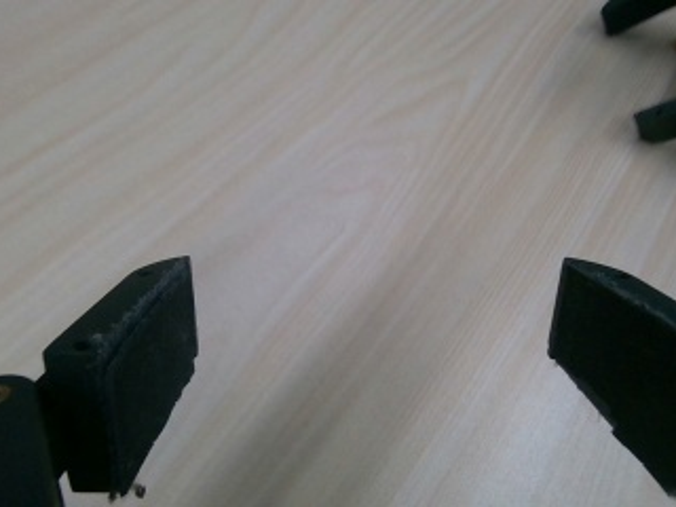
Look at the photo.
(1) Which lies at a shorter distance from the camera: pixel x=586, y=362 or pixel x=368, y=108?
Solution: pixel x=586, y=362
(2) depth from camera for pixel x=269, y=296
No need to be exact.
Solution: about 20 centimeters
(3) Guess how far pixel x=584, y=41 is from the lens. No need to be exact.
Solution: about 30 centimeters
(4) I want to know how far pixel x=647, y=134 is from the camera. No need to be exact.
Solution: about 25 centimeters
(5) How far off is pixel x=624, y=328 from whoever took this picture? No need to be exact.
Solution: about 8 centimeters
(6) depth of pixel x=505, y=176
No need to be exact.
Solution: about 24 centimeters
